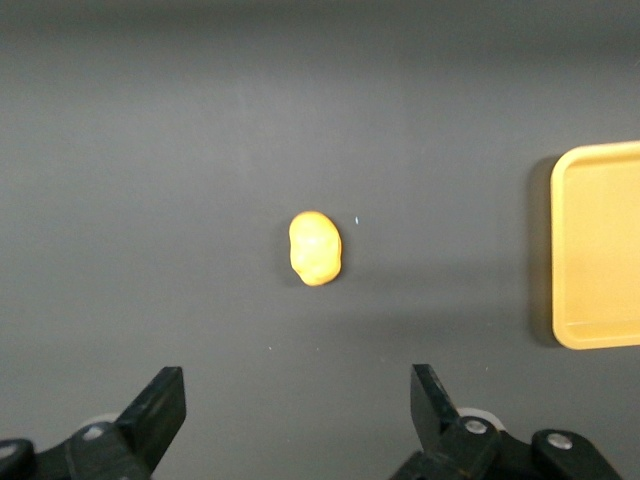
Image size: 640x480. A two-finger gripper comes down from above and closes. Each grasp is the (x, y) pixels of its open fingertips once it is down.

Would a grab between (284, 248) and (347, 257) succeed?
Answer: Yes

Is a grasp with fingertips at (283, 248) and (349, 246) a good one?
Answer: Yes

